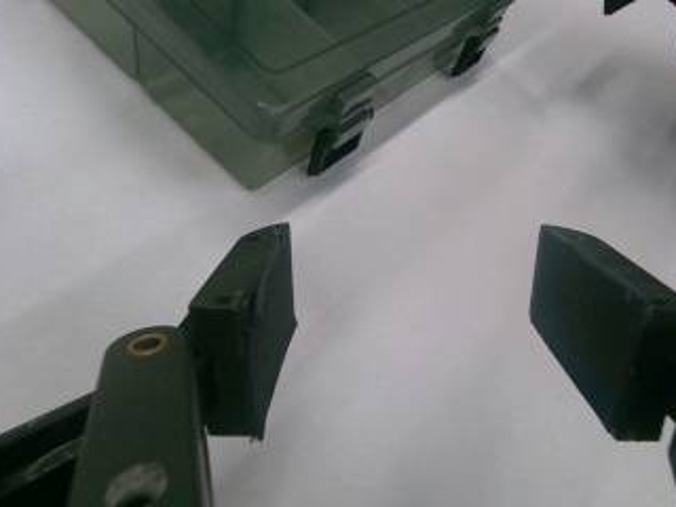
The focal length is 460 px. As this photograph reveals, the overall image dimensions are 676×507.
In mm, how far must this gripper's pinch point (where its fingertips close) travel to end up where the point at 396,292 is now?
68

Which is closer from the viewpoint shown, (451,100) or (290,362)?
(290,362)

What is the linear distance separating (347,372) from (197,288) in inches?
2.26

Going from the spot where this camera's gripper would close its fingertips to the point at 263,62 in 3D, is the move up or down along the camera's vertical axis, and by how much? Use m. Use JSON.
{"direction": "up", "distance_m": 0.064}

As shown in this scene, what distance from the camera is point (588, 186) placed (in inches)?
9.72

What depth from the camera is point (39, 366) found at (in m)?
0.131

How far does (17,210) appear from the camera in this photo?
150 millimetres

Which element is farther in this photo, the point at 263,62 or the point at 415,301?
the point at 415,301

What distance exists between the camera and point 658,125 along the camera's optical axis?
11.95 inches

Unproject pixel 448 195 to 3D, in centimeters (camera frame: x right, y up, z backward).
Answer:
(5.2, 2.7, -21.1)

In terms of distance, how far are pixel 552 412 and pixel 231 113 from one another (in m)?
0.160

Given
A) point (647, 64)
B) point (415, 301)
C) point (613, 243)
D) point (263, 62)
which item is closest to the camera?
point (263, 62)

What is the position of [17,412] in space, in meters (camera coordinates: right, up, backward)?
(-0.084, -0.042, -0.125)

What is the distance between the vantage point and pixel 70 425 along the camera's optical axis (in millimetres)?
66

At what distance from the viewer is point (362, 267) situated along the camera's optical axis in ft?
0.583

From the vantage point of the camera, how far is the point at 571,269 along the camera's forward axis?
0.087 m

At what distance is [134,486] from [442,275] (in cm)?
15.5

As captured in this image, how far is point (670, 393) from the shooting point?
0.068 m

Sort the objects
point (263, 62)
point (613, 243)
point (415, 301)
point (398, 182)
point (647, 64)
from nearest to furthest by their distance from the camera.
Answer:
point (263, 62)
point (415, 301)
point (398, 182)
point (613, 243)
point (647, 64)

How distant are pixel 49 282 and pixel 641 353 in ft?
0.501

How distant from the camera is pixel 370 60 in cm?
16.8

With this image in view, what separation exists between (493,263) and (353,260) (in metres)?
0.066

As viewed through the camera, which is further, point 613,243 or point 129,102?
point 613,243

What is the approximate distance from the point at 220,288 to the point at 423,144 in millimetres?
166

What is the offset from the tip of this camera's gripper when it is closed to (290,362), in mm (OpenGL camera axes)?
(-33, -34, -42)

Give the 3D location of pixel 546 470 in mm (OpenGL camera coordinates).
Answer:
(76, -79, -161)

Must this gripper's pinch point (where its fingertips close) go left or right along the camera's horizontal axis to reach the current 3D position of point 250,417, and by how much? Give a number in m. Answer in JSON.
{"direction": "left", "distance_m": 0.032}
